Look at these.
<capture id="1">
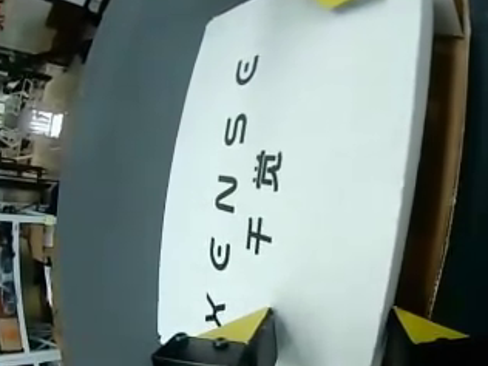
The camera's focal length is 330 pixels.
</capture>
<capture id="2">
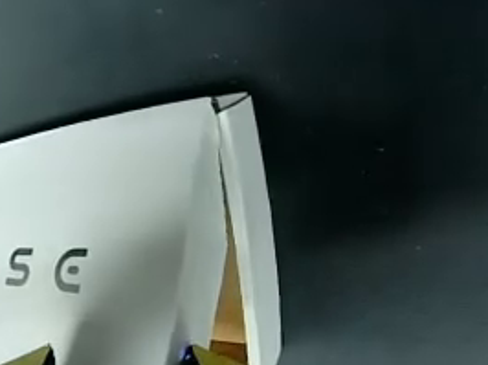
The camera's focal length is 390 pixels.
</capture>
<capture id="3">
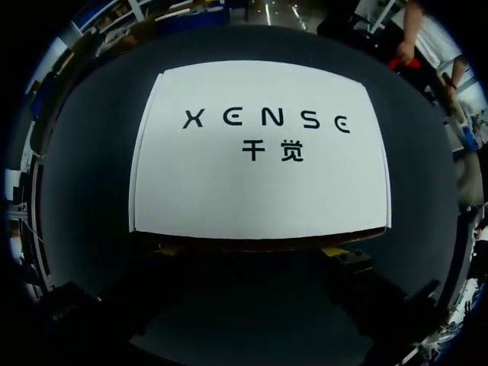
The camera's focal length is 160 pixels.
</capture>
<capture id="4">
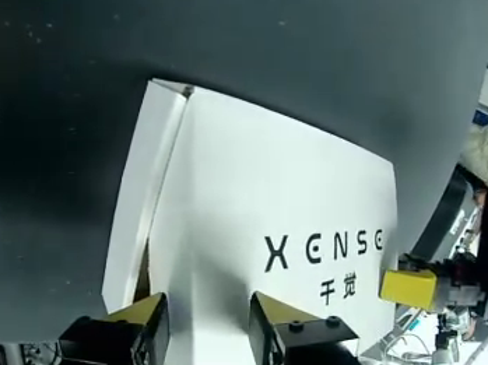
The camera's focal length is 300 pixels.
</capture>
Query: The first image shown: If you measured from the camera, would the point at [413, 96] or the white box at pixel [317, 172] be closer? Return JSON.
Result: {"answer": "point at [413, 96]"}
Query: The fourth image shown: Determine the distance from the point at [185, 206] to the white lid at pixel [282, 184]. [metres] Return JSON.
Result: {"answer_m": 0.049}
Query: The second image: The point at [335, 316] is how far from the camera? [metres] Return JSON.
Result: {"answer_m": 0.188}
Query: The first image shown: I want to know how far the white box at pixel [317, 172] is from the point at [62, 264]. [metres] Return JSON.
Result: {"answer_m": 0.610}
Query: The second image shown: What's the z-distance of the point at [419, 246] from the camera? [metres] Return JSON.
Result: {"answer_m": 0.163}
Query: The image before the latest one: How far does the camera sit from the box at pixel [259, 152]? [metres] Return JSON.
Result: {"answer_m": 0.101}
